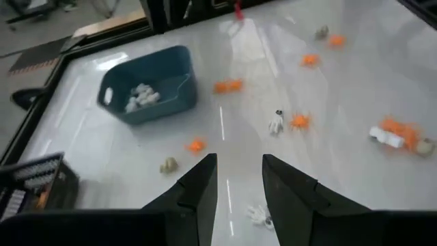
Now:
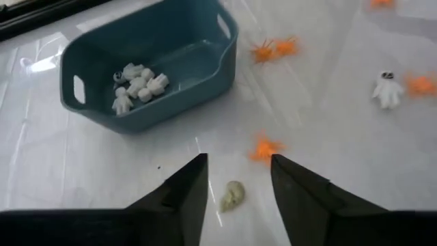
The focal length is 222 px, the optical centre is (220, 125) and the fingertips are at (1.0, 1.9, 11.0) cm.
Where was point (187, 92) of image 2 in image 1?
[161, 106]
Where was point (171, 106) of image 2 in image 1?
[152, 112]
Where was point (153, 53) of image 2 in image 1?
[158, 78]
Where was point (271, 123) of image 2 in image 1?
[206, 131]
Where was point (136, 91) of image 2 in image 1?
[140, 100]
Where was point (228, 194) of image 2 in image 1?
[164, 162]
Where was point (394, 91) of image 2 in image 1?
[277, 122]
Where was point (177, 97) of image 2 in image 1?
[155, 107]
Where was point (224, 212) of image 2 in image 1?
[161, 172]
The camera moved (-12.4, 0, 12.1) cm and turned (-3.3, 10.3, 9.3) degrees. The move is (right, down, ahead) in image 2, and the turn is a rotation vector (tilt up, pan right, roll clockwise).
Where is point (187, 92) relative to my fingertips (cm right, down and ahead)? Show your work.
Match in image 1: (161, 106)
Lens distortion: small
Corrected for the turn = (161, 106) rotated by (3.3, -10.3, -9.3) degrees = (112, 105)
Disparity in x = 112 - 187 = -75 px
Pixels from centre = 112 - 220 = -108 px
Depth = (focal length * move right - pixels from centre * move ahead) / disparity = (222 * (-12.4) - (-108) * 12.1) / (-75) = (-2752.8 - (-1306.8)) / (-75) = -1446 / (-75) = 19.3 cm
Right of the camera = (x - centre x) * depth / focal length = (187 - 220) * 19.3 / 222 = -2.9 cm
Down from the camera = (y - centre y) * depth / focal length = (92 - 125) * 19.3 / 222 = -2.9 cm
Offset = (right, down, depth) - fingertips = (-2.9, -2.9, 19.3) - (1.0, 1.9, 11.0) = (-3.9, -4.8, 8.3) cm
Is that point where the fingertips would close? no
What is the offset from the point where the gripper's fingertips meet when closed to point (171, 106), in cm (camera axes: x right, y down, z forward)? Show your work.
Match in image 1: (152, 112)
Lens distortion: small
Corrected for the turn = (152, 112) rotated by (3.3, -10.3, -9.3) degrees = (103, 113)
Disparity in x = 103 - 171 = -68 px
Pixels from centre = 103 - 220 = -117 px
Depth = (focal length * move right - pixels from centre * move ahead) / disparity = (222 * (-12.4) - (-117) * 12.1) / (-68) = (-2752.8 - (-1415.7)) / (-68) = -1337.1 / (-68) = 19.7 cm
Right of the camera = (x - centre x) * depth / focal length = (171 - 220) * 19.7 / 222 = -4.3 cm
Down from the camera = (y - centre y) * depth / focal length = (106 - 125) * 19.7 / 222 = -1.7 cm
Offset = (right, down, depth) - fingertips = (-4.3, -1.7, 19.7) - (1.0, 1.9, 11.0) = (-5.3, -3.6, 8.7) cm
Is that point where the fingertips would close? no
